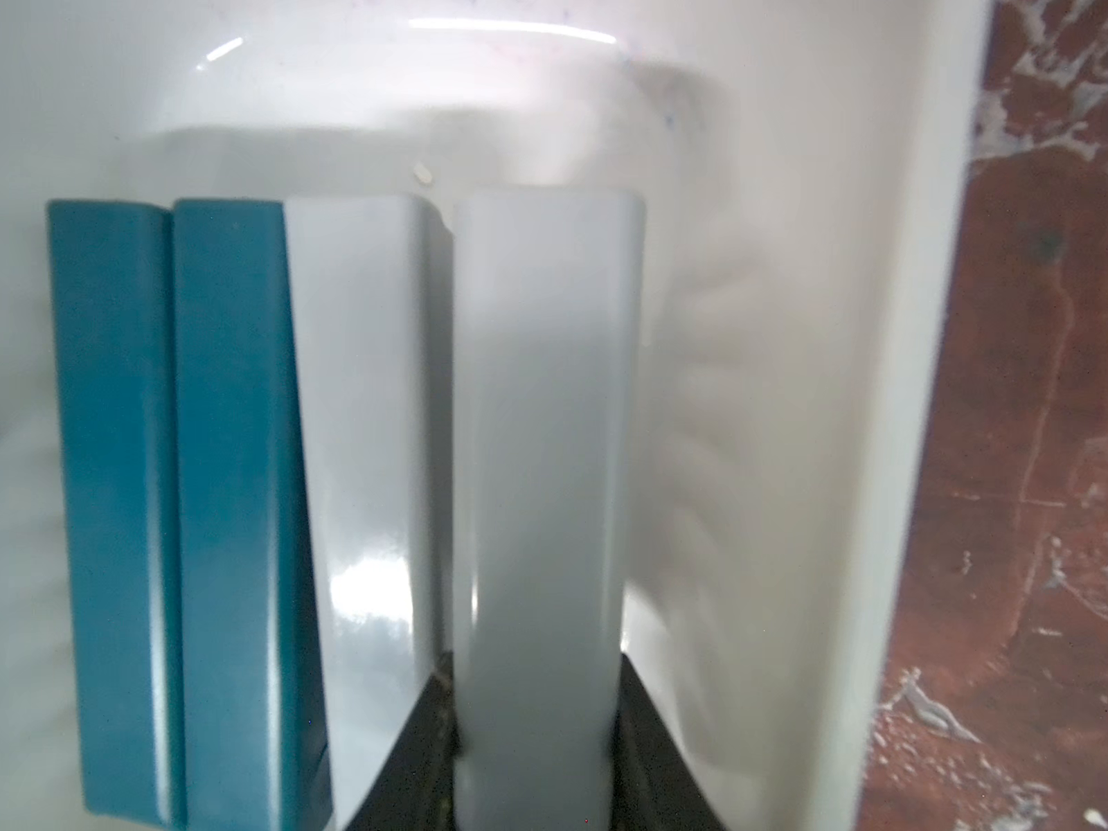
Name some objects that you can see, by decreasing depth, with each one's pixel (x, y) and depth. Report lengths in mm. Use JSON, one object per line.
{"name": "blue rectangular block", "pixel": [255, 744], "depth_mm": 101}
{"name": "blue rectangular block", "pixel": [111, 264], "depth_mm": 93}

